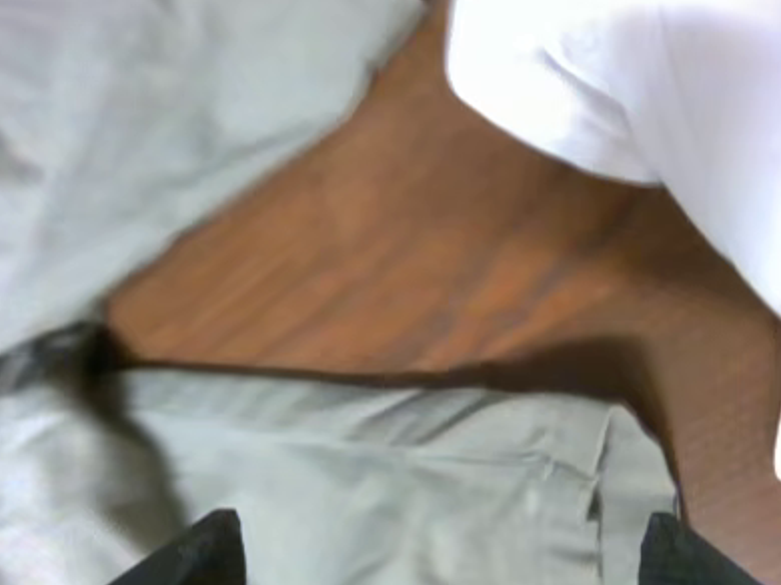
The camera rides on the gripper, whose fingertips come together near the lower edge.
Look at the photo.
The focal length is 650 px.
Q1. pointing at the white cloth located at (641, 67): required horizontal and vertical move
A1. Right: 57 mm, up: 61 mm

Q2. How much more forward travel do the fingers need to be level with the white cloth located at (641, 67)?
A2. 129 mm

